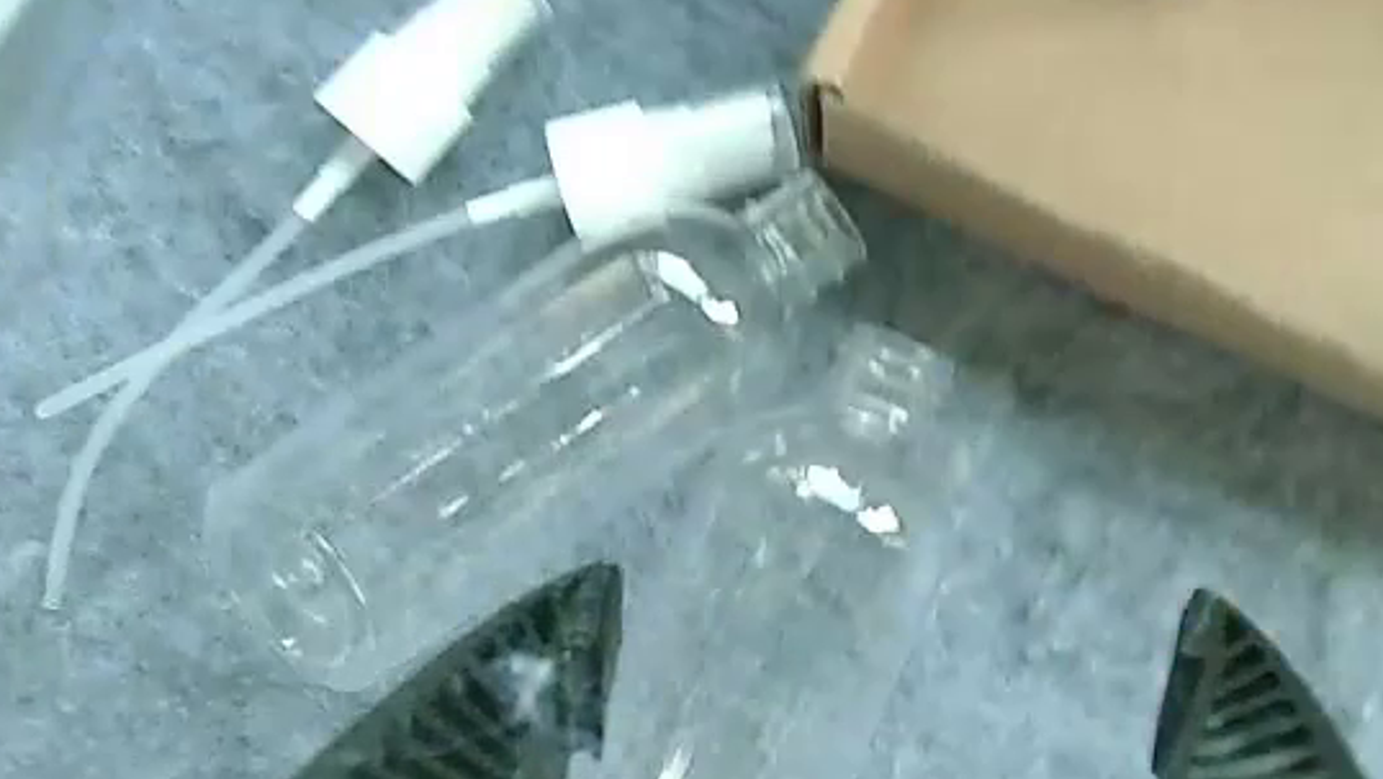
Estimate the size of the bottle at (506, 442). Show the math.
True size ~ 13.0 cm
Endpoints: (249, 618), (844, 212)
Size in pixels = sqrt((844 - 249)**2 + (618 - 212)**2) = 720 px
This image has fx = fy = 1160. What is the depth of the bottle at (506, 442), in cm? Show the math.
Distance from the camera = focal length * true size / size in pixels = 1160 * 13.0 / 720 = 20.9 cm
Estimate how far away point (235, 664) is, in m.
0.21
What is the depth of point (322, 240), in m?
0.22
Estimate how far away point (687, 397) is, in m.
0.21
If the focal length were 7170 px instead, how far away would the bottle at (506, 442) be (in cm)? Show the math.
Distance from the camera = focal length * true size / size in pixels = 7170 * 13.0 / 720 = 129.5 cm
